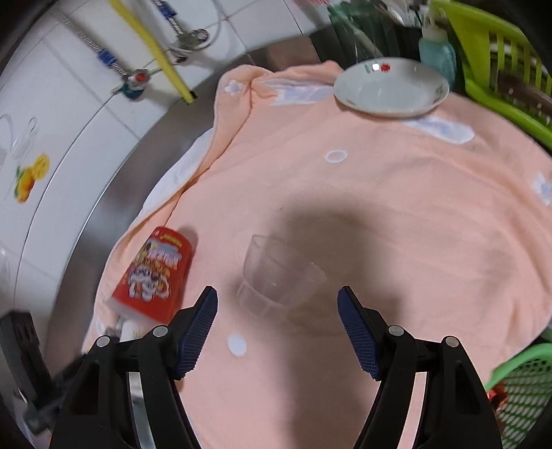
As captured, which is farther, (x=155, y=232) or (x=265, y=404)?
(x=155, y=232)

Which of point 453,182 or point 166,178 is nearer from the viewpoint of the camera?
point 453,182

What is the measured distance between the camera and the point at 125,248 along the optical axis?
1.021 feet

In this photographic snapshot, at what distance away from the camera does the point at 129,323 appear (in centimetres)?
18.4

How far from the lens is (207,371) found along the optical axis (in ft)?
0.575

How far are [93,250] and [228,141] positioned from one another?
0.325m

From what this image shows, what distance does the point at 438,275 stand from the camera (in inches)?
5.02

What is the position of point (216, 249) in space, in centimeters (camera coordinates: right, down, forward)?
(-6.9, 1.8, 24.4)

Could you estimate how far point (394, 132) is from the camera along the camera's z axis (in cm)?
20.8

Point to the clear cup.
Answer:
[279,276]

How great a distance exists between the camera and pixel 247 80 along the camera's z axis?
0.353 m

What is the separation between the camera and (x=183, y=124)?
0.335 m

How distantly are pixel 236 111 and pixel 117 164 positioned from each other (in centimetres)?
24.6

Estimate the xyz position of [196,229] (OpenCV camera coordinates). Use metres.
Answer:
(-0.107, -0.007, 0.278)

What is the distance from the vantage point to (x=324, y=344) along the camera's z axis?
0.483 ft

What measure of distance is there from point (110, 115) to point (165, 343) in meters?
0.391

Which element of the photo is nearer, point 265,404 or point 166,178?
point 265,404

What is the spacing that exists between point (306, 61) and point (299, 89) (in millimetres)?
65
